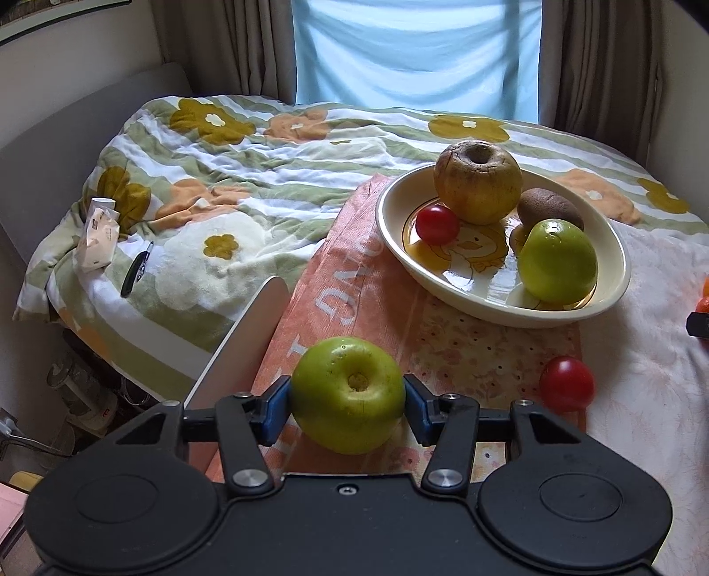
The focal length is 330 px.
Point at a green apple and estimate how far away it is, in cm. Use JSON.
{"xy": [348, 395], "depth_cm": 12.2}
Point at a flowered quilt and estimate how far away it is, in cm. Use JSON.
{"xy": [237, 187], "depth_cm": 78.7}
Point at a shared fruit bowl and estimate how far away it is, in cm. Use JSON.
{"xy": [471, 273], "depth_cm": 21.8}
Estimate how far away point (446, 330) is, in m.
0.195
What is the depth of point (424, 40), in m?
1.056
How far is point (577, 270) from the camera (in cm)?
15.8
